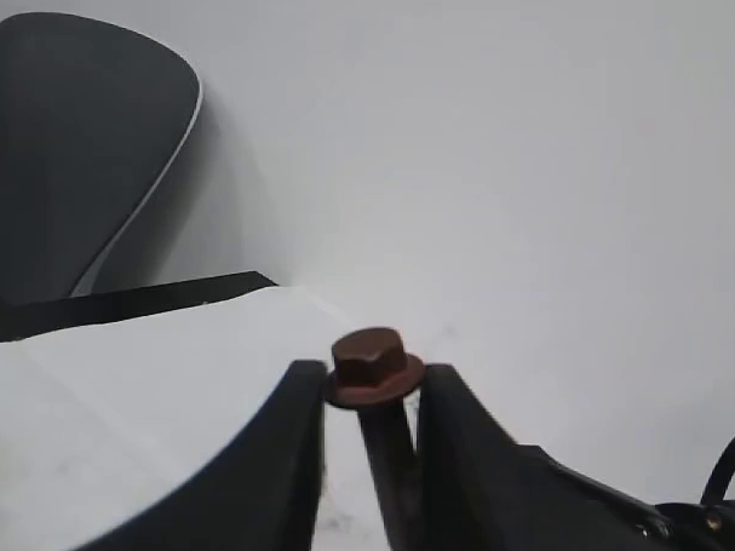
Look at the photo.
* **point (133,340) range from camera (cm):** 59.7
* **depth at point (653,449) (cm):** 64.8
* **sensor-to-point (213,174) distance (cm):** 91.6
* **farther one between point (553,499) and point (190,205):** point (190,205)
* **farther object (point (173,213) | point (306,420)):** point (173,213)
